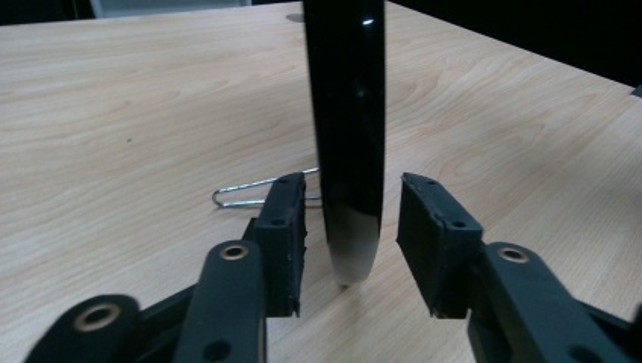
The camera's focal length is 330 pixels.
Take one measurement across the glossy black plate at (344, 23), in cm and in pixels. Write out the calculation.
Actual span: about 1.6 cm
Edge pixels: (317, 142), (383, 142)
Apparent span = 383 - 317 = 66 px
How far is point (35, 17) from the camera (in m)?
1.226
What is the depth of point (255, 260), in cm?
6.8
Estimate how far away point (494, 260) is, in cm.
6.7
